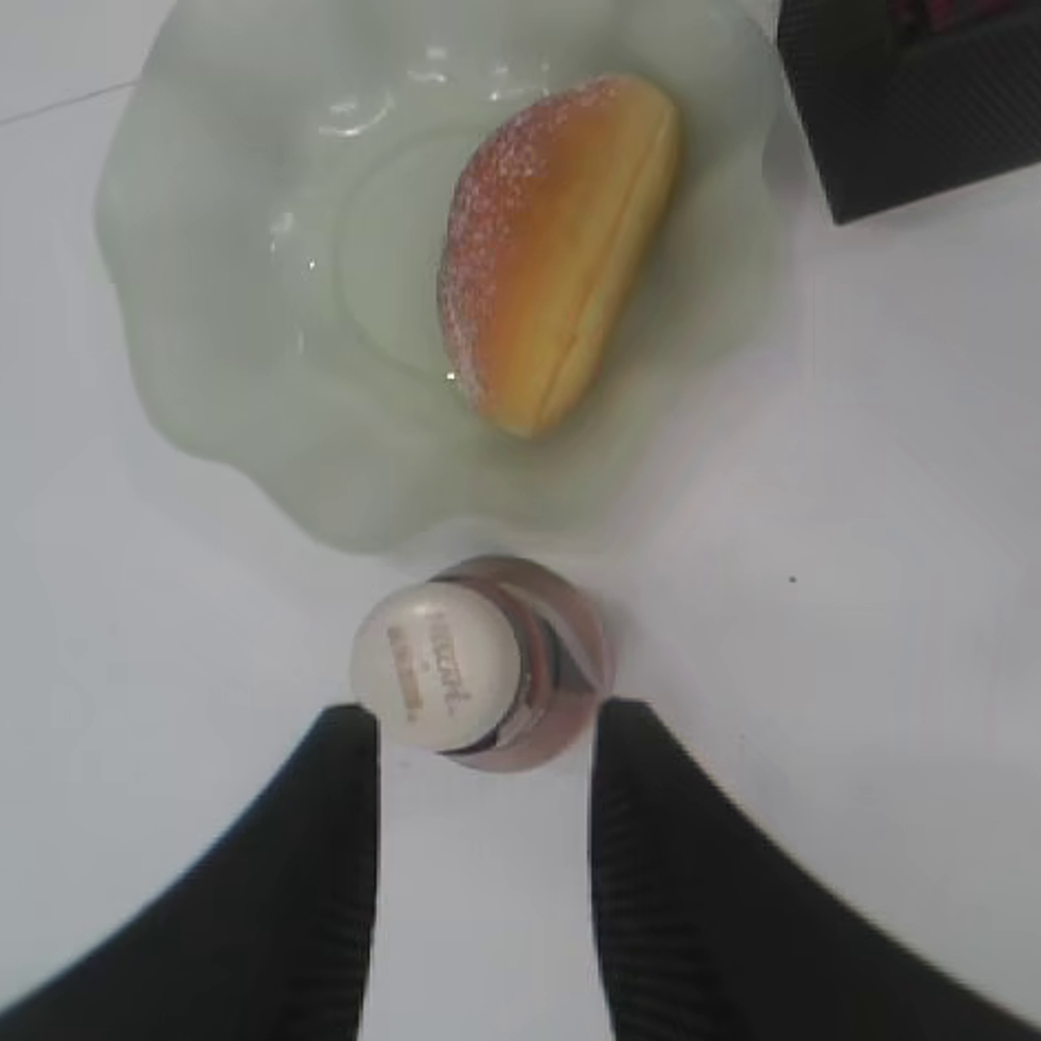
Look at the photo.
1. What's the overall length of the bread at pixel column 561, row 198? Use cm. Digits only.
11.0
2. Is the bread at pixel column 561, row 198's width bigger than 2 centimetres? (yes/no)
Yes
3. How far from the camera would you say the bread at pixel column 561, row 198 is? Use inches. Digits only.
12.6
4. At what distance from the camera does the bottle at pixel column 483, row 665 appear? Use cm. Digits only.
20.4
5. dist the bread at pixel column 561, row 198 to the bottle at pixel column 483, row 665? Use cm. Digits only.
16.9
